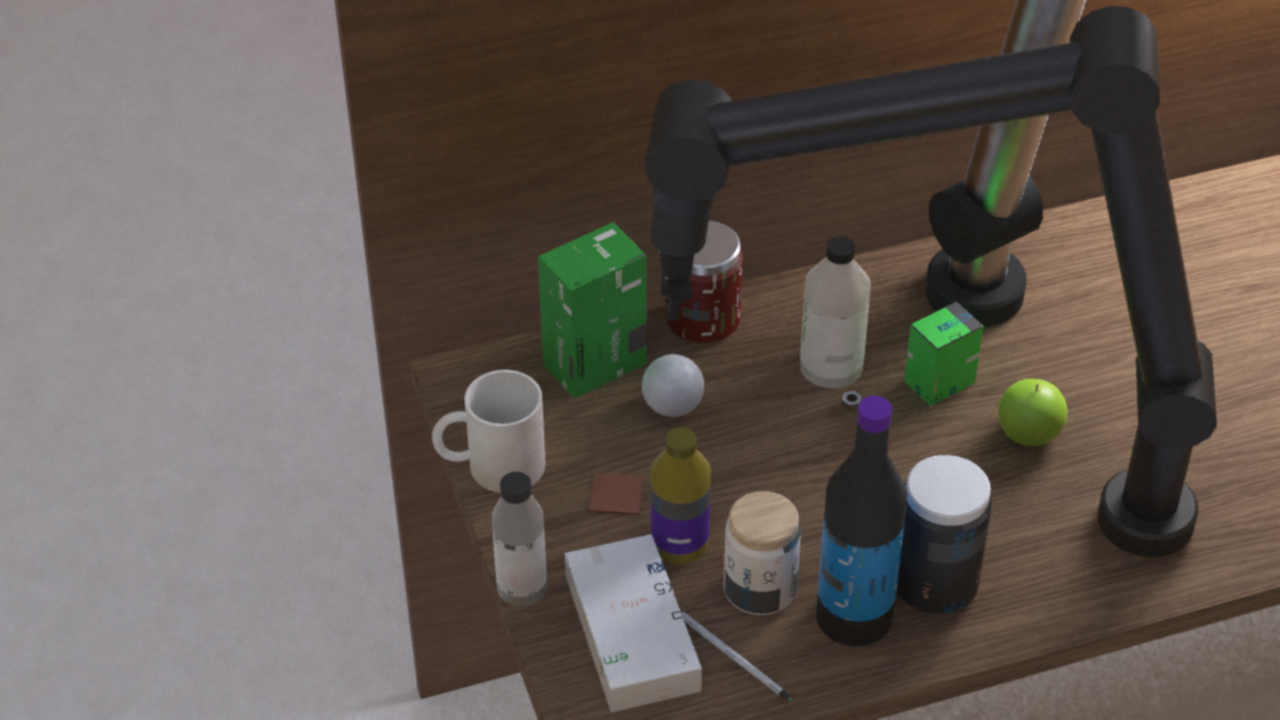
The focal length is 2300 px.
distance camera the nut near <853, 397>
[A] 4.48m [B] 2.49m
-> [B]
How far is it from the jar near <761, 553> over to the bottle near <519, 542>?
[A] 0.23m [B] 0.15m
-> [A]
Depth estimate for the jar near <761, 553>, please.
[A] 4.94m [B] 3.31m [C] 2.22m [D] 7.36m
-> [C]
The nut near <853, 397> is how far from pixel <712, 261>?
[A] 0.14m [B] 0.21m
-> [B]
